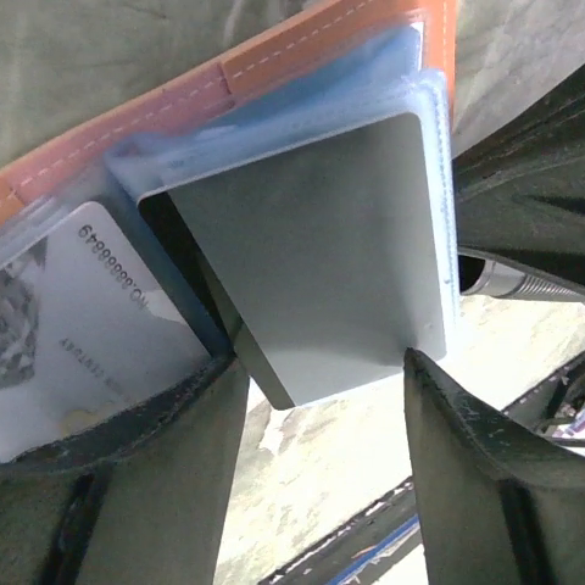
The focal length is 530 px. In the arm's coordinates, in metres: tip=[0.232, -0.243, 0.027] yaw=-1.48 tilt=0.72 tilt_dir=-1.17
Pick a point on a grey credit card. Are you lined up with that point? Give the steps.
Grey credit card: pixel (308, 222)
Where the gripper would land if lowered vertically: (323, 357)
Error right in the image ≈ -0.008 m
Error up in the image ≈ 0.050 m
Image right, in the arm's axes = (cos(yaw), sin(yaw)) = (cos(-1.48), sin(-1.48)) = (0.091, -0.996)
Image up, in the arm's axes = (-sin(yaw), cos(yaw)) = (0.996, 0.091)
Move = error right * image right + error up * image up = -0.008 * (0.091, -0.996) + 0.050 * (0.996, 0.091) = (0.049, 0.013) m
New position = tip + move = (0.232, -0.243) + (0.049, 0.013) = (0.281, -0.230) m
Distance to move = sqrt(0.049^2 + 0.013^2) = 0.051 m
Lined up (within 0.02 m)? 0.051 >= 0.02, so no
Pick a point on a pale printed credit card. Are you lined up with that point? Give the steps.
Pale printed credit card: pixel (63, 341)
Where the gripper would land if lowered vertically: (323, 357)
Error right in the image ≈ -0.057 m
Error up in the image ≈ 0.034 m
Image right, in the arm's axes = (cos(yaw), sin(yaw)) = (cos(-1.48), sin(-1.48)) = (0.091, -0.996)
Image up, in the arm's axes = (-sin(yaw), cos(yaw)) = (0.996, 0.091)
Move = error right * image right + error up * image up = -0.057 * (0.091, -0.996) + 0.034 * (0.996, 0.091) = (0.029, 0.060) m
New position = tip + move = (0.232, -0.243) + (0.029, 0.060) = (0.261, -0.183) m
Distance to move = sqrt(0.029^2 + 0.060^2) = 0.067 m
Lined up (within 0.02 m)? 0.067 >= 0.02, so no
